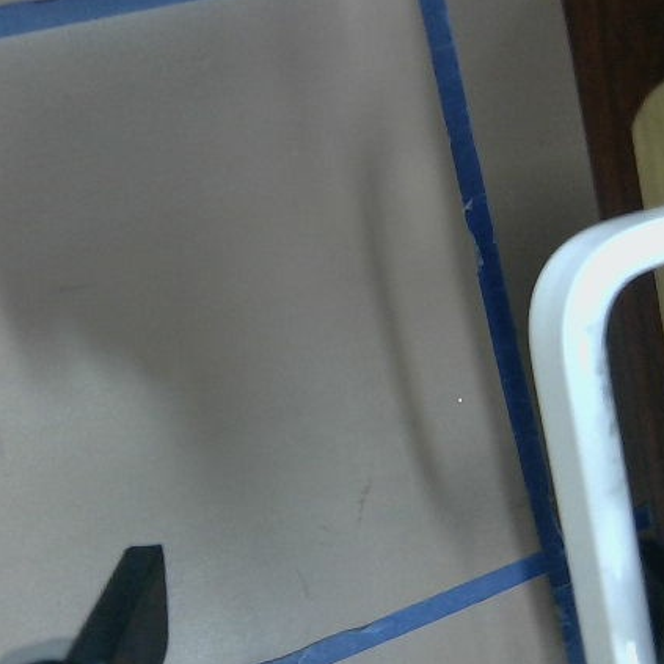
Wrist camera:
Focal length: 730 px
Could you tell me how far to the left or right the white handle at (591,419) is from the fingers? 3.7 centimetres right, more or less.
